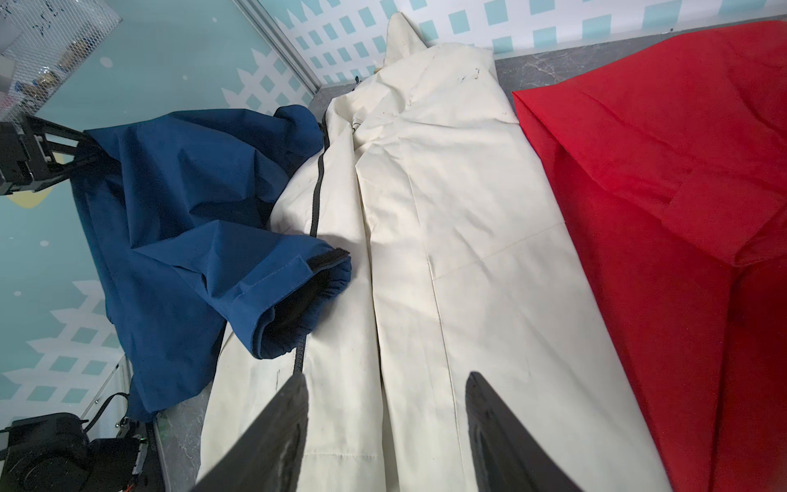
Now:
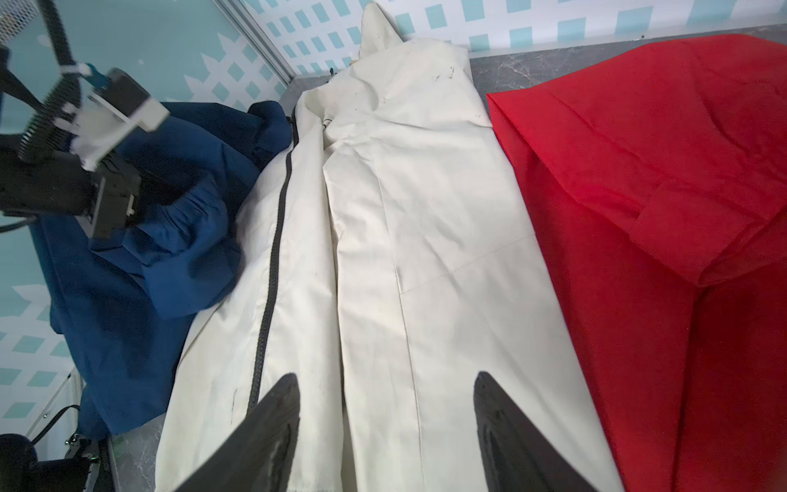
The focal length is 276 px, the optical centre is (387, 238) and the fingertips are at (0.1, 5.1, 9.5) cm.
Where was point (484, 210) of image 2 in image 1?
[512, 201]
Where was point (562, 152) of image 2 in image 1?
[589, 144]
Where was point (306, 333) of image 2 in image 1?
[345, 317]
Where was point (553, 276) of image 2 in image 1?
[584, 261]
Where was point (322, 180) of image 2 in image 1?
[355, 177]
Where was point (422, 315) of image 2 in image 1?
[454, 299]
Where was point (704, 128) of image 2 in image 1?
[737, 113]
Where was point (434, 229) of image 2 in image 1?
[464, 220]
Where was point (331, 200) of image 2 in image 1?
[363, 195]
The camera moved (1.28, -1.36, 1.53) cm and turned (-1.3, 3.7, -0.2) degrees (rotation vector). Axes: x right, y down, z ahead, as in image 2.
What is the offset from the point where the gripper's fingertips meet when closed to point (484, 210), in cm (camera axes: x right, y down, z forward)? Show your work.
Match in image 1: (512, 201)
Lens distortion: small
Corrected for the turn = (512, 201) rotated by (1.3, -3.7, 0.2) degrees = (492, 196)
Parallax in y = 196 − 210 = -14 px
Pixels from centre = 196 − 238 = -42 px
Depth = (focal length × move down − pixels from centre × move ahead) ÷ parallax = (276 × (-1.36) − (-42) × 1.53) ÷ (-14) = (-375.36 − (-64.26)) ÷ (-14) = -311.1 ÷ (-14) = 22.2 cm
Right of the camera ≈ 7.8 cm
Down from the camera ≈ -2.1 cm
Offset = (right, down, depth) − fingertips = (7.8, -2.1, 22.2) − (0.1, 5.1, 9.5) = (7.7, -7.2, 12.7) cm
Would the fingertips close on that exact spot? no
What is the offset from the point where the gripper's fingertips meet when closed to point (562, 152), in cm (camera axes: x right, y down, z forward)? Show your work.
Match in image 1: (589, 144)
Lens distortion: small
Corrected for the turn = (589, 144) rotated by (1.3, -3.7, 0.2) degrees = (565, 142)
Parallax in y = 142 − 152 = -10 px
Pixels from centre = 142 − 238 = -96 px
Depth = (focal length × move down − pixels from centre × move ahead) ÷ parallax = (276 × (-1.36) − (-96) × 1.53) ÷ (-10) = (-375.36 − (-146.88)) ÷ (-10) = -228.48 ÷ (-10) = 22.8 cm
Right of the camera ≈ 14.5 cm
Down from the camera ≈ -6.6 cm
Offset = (right, down, depth) − fingertips = (14.5, -6.6, 22.8) − (0.1, 5.1, 9.5) = (14.4, -11.7, 13.3) cm
Would the fingertips close on that exact spot? no
